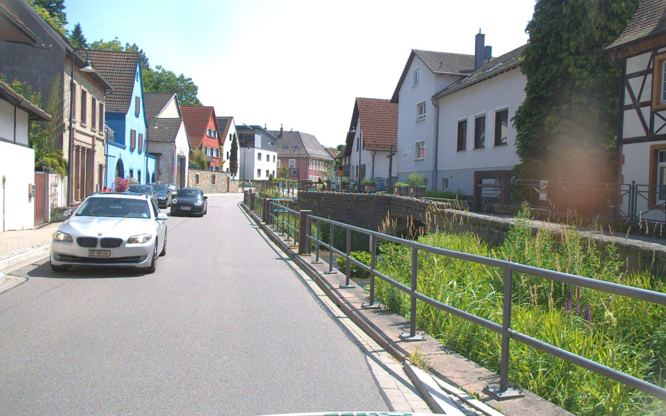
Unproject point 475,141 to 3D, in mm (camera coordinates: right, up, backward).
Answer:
(7822, 3460, -32028)

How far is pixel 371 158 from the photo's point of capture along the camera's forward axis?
171 ft

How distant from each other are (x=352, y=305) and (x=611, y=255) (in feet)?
13.7

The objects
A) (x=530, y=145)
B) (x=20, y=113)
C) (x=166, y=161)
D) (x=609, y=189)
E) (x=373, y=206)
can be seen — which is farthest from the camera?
(x=166, y=161)

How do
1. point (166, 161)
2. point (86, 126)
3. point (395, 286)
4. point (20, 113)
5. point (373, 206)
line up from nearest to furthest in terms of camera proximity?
point (395, 286), point (20, 113), point (373, 206), point (86, 126), point (166, 161)

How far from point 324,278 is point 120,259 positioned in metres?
3.88

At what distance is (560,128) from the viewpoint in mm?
21614

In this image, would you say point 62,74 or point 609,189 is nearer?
point 609,189

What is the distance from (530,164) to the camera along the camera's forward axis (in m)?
23.2

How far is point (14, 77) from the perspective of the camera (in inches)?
956

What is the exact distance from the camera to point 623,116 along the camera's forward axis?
18.7 metres

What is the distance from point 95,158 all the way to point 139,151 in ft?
58.5

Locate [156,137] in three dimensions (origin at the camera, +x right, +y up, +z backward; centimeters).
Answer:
(-1937, 685, -5955)

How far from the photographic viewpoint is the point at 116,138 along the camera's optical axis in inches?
1697

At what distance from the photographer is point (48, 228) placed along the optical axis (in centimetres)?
1972

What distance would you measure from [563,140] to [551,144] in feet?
1.83

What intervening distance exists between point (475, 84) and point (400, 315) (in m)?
27.0

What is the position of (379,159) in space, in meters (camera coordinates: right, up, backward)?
(3.85, 4.04, -52.30)

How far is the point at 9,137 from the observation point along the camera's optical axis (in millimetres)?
17020

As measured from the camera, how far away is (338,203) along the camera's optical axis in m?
23.5

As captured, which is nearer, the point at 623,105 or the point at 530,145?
the point at 623,105

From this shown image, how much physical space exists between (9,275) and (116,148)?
104 feet

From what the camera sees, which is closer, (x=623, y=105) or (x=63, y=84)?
(x=623, y=105)
